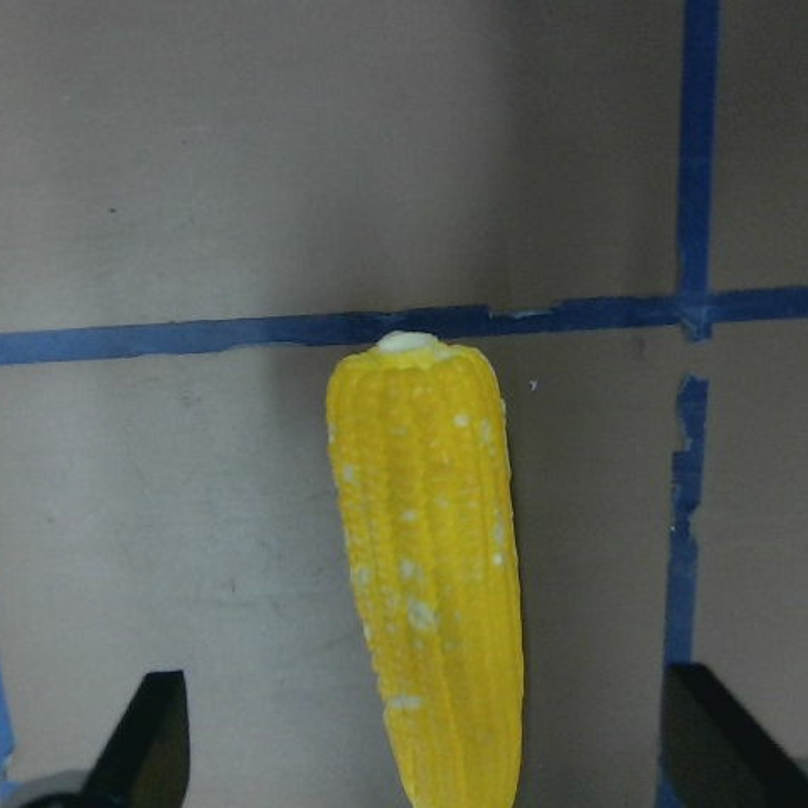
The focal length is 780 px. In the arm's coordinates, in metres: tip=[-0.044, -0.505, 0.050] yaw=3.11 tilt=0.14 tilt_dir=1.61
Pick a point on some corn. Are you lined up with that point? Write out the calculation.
Corn: at (414, 408)
Spot straight below the gripper: (403, 574)
Offset right in the image ≈ 0.004 m
Offset up in the image ≈ 0.045 m
Image right, in the arm's axes = (cos(yaw), sin(yaw)) = (cos(3.11), sin(3.11)) = (-1.000, 0.032)
Image up, in the arm's axes = (-sin(yaw), cos(yaw)) = (-0.032, -1.000)
Move = offset right × image right + offset up × image up = 0.004 × (-1.000, 0.032) + 0.045 × (-0.032, -1.000) = (-0.005, -0.045) m
New position = tip + move = (-0.044, -0.505) + (-0.005, -0.045) = (-0.049, -0.550) m
Length of the move = √((-0.005)² + (-0.045)²) = 0.045 m
Lined up (within 0.02 m)? 0.045 ≥ 0.02, so no
